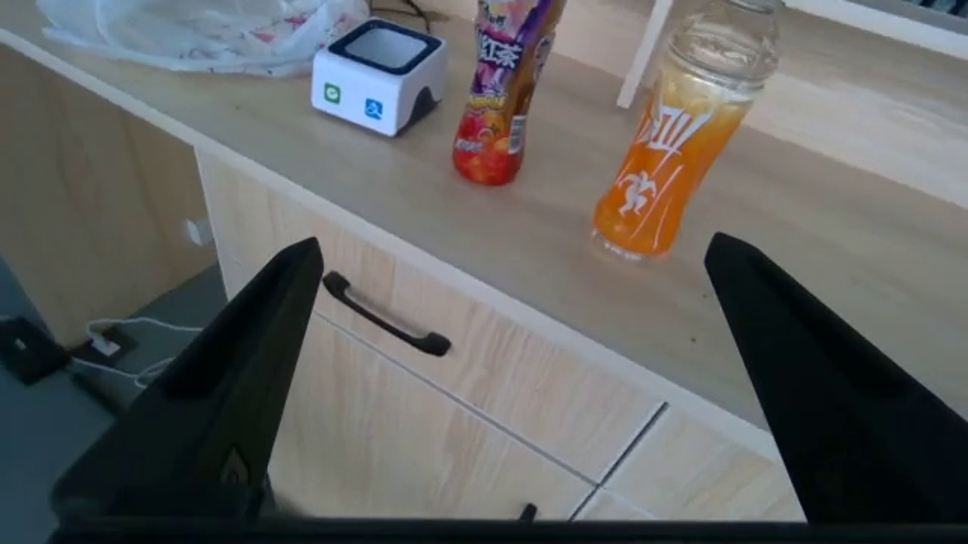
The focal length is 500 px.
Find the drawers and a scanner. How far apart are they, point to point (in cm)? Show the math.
Drawers: pixel (452, 423), depth ≈ 49.9 cm
Scanner: pixel (378, 76), depth ≈ 45.5 cm
Gap across the image ≈ 33.9 cm
Depth gap = 49.9 - 45.5 = 4.4 cm
Total distance = sqrt(gap across the image^2 + depth gap^2) = sqrt(33.9^2 + 4.4^2) = 34.2 cm
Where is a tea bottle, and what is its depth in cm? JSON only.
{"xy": [496, 91], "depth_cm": 39.0}
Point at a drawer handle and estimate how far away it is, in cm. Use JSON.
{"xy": [384, 321], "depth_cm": 45.1}
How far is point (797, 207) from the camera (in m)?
0.54
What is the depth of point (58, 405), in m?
1.26
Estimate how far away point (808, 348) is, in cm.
8.5
